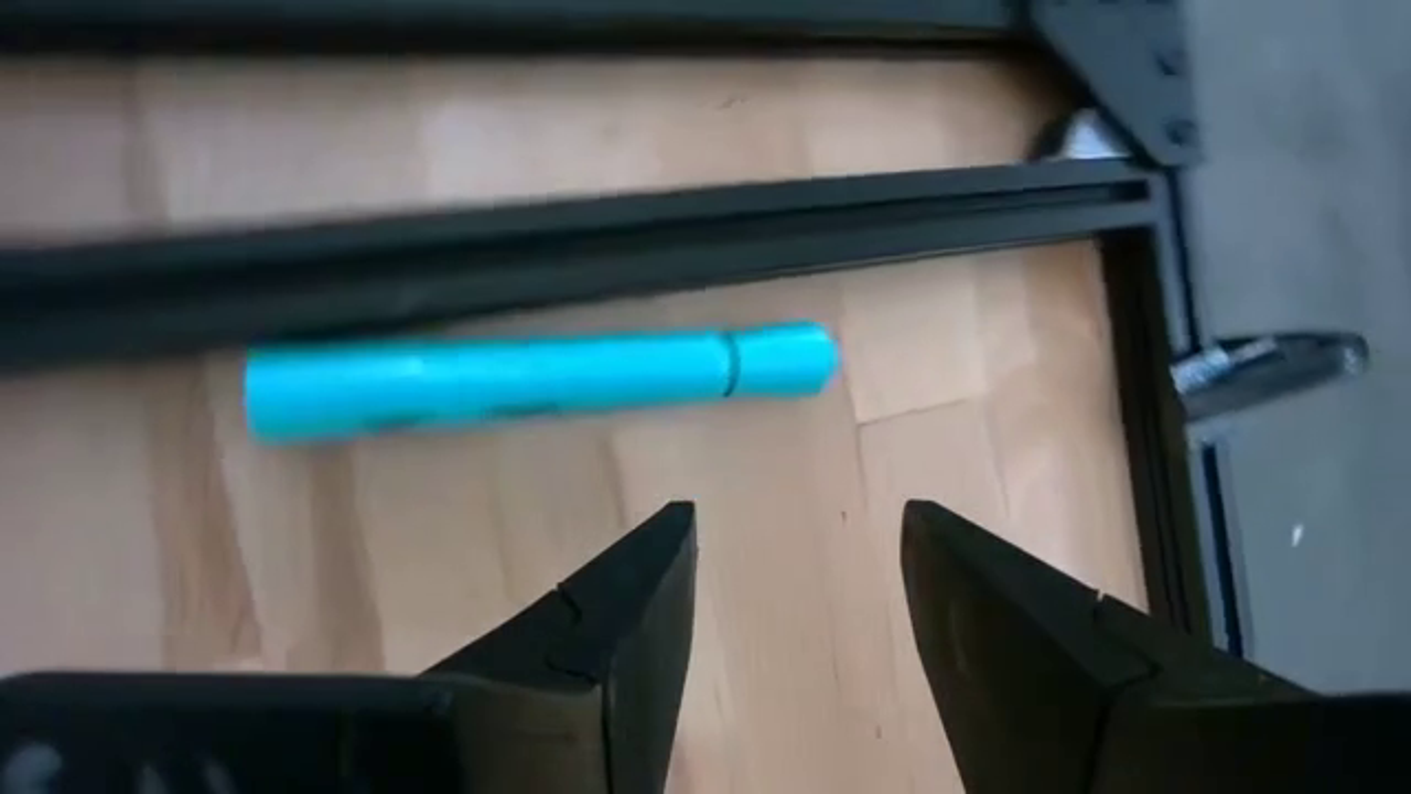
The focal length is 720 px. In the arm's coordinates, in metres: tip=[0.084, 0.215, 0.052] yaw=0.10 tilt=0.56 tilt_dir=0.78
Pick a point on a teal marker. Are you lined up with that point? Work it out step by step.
Teal marker: at (541, 380)
Spot straight below the gripper: (635, 485)
Offset right in the image ≈ -0.026 m
Offset up in the image ≈ 0.024 m
Image right, in the arm's axes = (cos(yaw), sin(yaw)) = (cos(0.10), sin(0.10)) = (0.995, 0.100)
Image up, in the arm's axes = (-sin(yaw), cos(yaw)) = (-0.100, 0.995)
Move = offset right × image right + offset up × image up = -0.026 × (0.995, 0.100) + 0.024 × (-0.100, 0.995) = (-0.028, 0.021) m
Target = tip + move = (0.084, 0.215) + (-0.028, 0.021) = (0.056, 0.236) m
Length of the move = √((-0.028)² + 0.021²) = 0.035 m
Lined up (within 0.02 m)? 0.035 ≥ 0.02, so no
